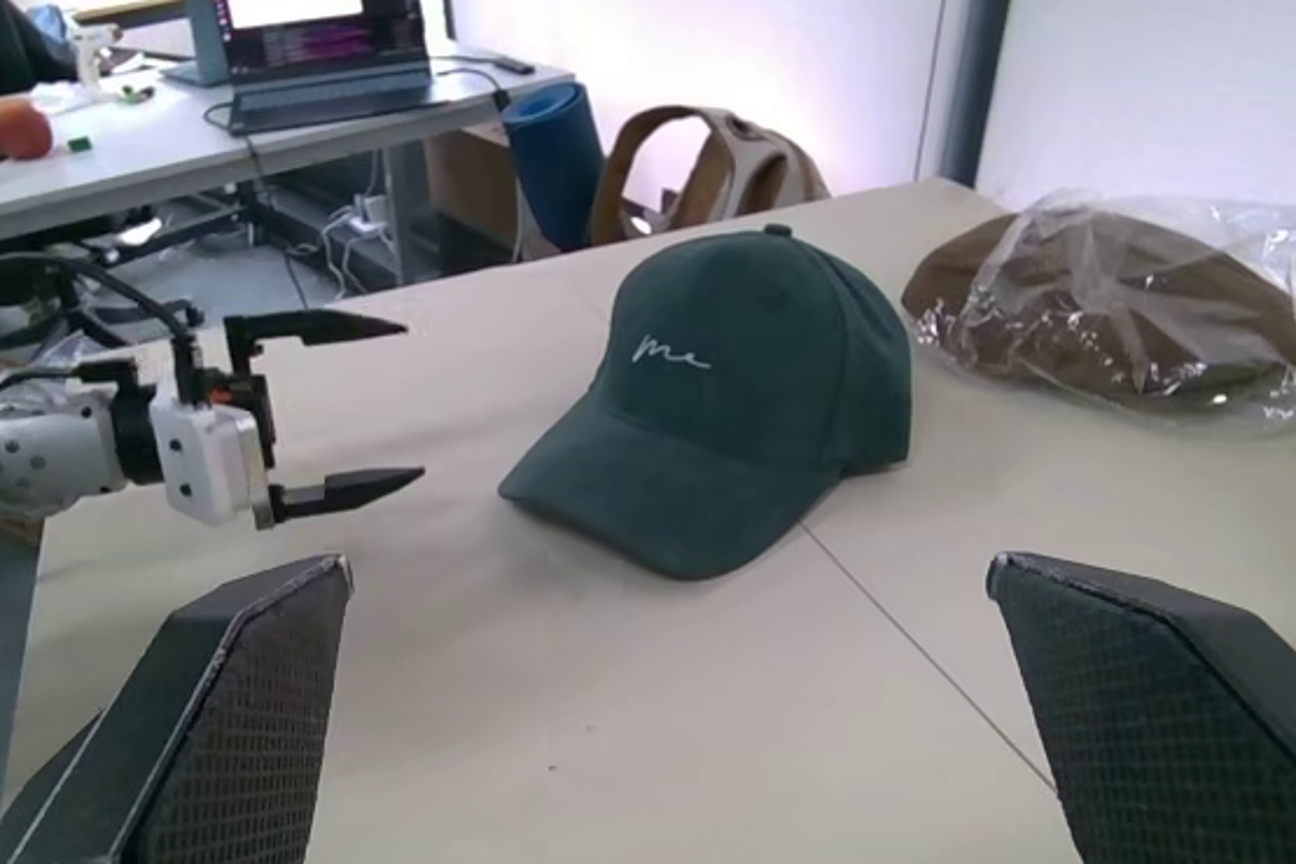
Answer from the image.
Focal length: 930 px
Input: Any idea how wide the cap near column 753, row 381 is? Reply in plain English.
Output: Approximately 15.1 cm.
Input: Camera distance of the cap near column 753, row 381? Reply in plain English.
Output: The depth is 48.2 cm.
